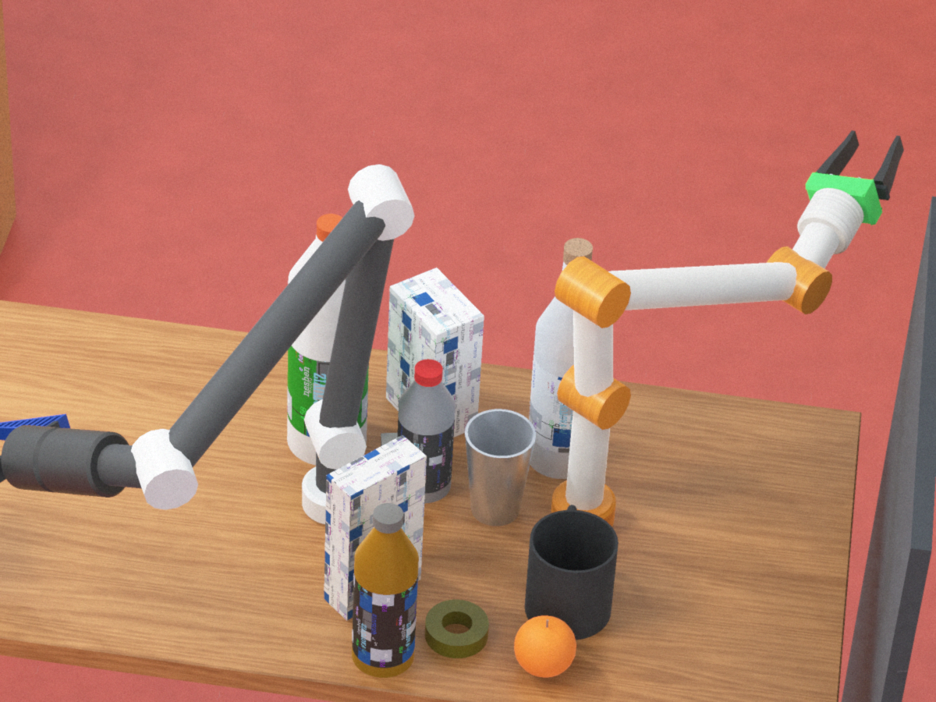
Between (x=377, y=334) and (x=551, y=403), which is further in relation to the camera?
(x=377, y=334)

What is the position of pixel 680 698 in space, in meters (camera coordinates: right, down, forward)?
(0.218, 0.357, 3.294)

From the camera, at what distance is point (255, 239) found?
5.073m

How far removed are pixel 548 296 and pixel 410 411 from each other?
160.6 cm

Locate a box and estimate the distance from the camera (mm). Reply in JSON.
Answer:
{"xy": [357, 505], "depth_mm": 3250}

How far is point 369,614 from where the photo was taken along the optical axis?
3.240 m

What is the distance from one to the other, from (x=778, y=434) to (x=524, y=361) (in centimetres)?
131.9

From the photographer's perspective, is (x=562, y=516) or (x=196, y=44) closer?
(x=562, y=516)

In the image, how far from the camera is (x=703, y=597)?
3.402 meters

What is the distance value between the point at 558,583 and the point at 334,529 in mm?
237

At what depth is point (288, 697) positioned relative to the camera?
14.296ft

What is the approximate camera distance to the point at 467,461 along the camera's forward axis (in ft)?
11.254

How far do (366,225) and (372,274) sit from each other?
83 millimetres

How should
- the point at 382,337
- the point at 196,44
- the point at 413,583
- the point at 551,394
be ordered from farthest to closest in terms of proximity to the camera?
the point at 196,44 > the point at 382,337 > the point at 551,394 > the point at 413,583

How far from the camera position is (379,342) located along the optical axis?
4.904 metres

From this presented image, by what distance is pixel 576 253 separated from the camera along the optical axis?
10.983 feet

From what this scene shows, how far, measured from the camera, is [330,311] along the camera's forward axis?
11.074 feet

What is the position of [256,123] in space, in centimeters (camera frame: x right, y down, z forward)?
(-34.9, -37.5, 529.5)
